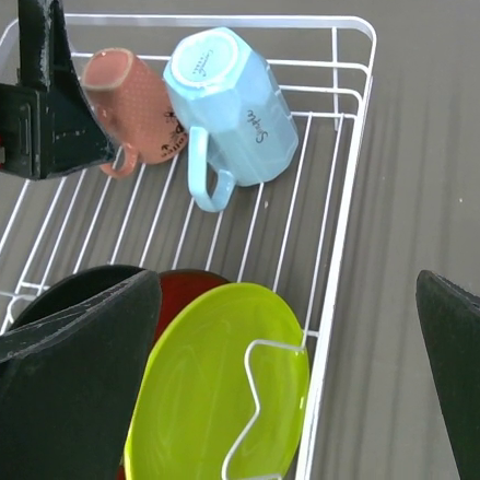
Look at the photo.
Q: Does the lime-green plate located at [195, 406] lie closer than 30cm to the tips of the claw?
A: yes
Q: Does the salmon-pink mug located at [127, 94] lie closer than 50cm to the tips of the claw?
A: yes
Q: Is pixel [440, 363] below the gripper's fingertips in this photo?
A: yes
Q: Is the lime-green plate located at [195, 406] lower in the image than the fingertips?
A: yes
